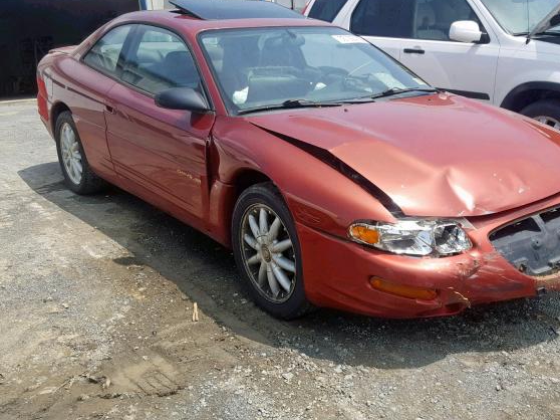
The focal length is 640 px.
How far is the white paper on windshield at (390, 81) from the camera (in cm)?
425.8
